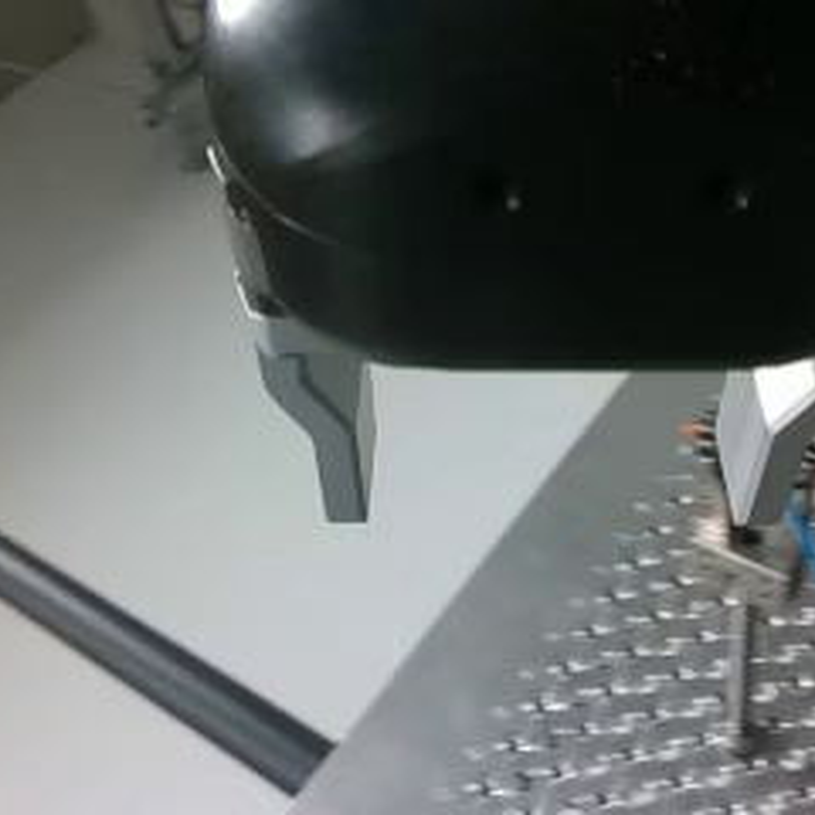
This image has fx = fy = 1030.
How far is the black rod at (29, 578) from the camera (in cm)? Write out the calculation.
True span ≈ 2.6 cm
Edges: (12, 605), (42, 560)
Span in pixels = √((42 − 12)² + (605 − 560)²) = 54 px
Depth = focal length × true span / span in pixels = 1030 × 2.6 / 54 = 49.6 cm
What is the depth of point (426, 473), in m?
1.51
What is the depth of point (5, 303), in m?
1.93
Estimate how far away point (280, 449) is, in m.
1.58
